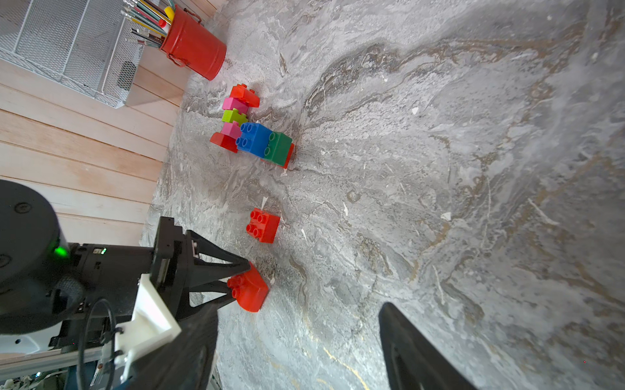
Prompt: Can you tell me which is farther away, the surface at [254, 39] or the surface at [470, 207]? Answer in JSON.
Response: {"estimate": "surface at [254, 39]"}

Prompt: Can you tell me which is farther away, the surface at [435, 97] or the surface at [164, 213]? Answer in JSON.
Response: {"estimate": "surface at [164, 213]"}

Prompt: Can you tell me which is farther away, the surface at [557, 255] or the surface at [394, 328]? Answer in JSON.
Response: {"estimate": "surface at [557, 255]"}

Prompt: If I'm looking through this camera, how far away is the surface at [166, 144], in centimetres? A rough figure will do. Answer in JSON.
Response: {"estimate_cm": 71}

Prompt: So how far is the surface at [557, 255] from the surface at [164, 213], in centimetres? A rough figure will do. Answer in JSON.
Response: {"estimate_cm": 68}

